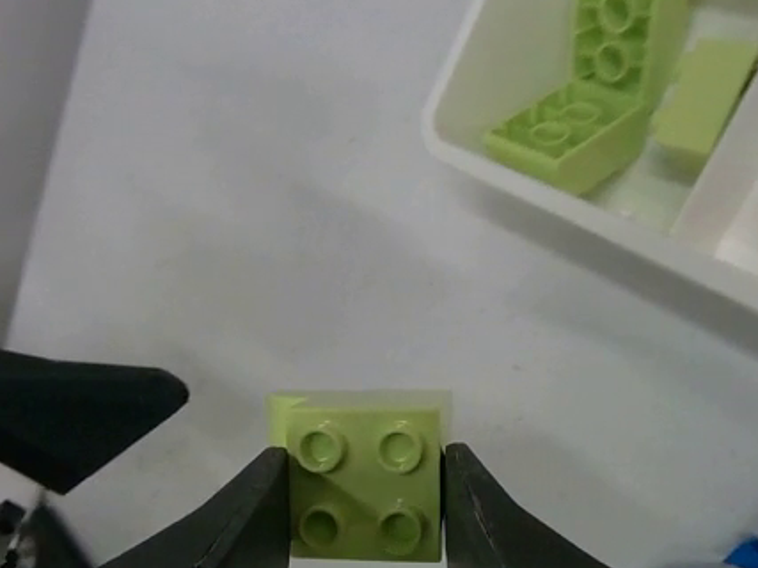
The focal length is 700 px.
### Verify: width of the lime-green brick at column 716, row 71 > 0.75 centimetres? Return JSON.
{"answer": true}

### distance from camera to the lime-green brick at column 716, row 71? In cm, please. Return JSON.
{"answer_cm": 19.9}

